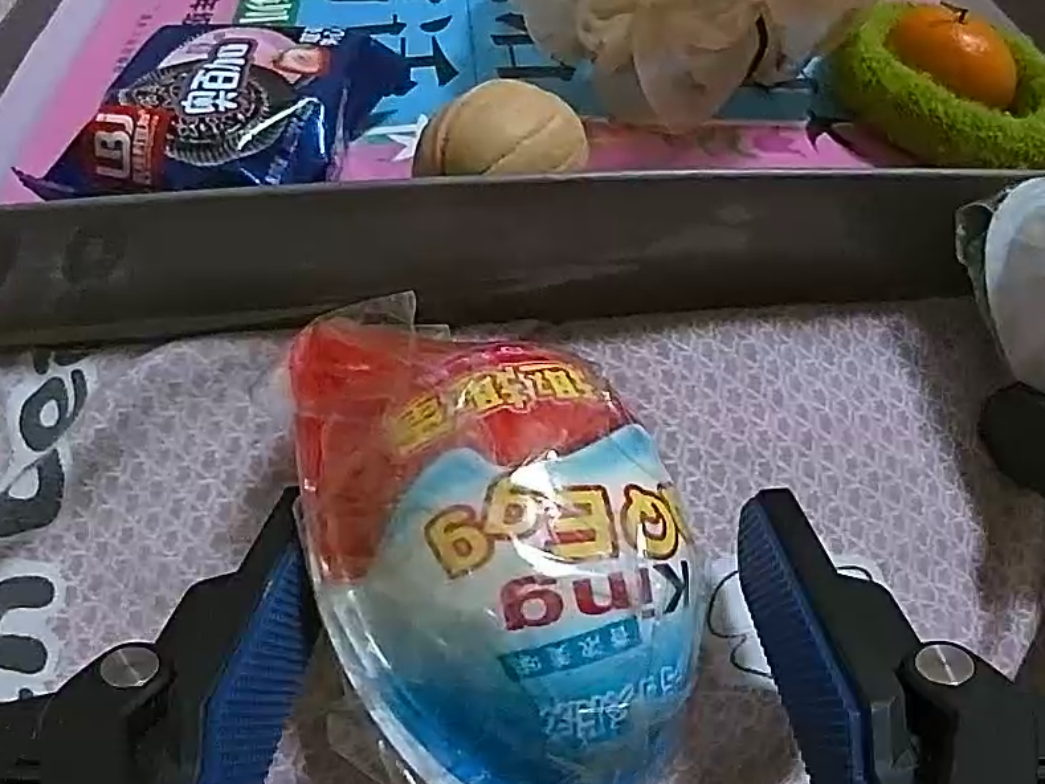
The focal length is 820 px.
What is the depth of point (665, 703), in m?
0.089
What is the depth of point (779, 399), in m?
0.151
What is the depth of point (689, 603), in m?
0.094
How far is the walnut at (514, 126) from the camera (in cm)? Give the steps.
Real span ~ 3.0 cm
Endpoints: (421, 129), (584, 125)
Apparent span = sqrt((584 - 421)**2 + (129 - 125)**2) = 163 px
Distance = focal length * real span / apparent span = 820 * 3.0 / 163 = 15.1 cm
